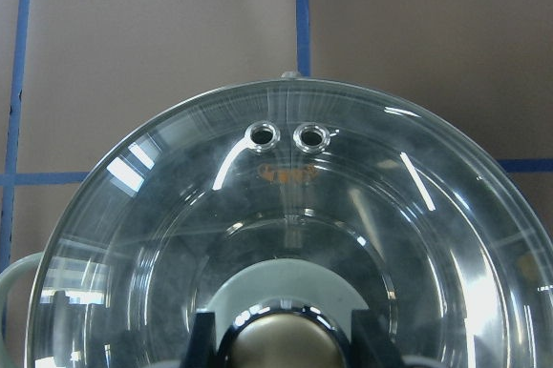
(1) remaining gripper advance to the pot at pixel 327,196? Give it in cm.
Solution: 7.7
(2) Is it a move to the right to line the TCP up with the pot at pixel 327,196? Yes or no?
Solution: yes
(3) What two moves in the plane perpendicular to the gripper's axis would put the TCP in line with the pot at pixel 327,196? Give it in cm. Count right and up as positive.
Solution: 2.8, 3.9
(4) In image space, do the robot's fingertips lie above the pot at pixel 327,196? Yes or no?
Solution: no
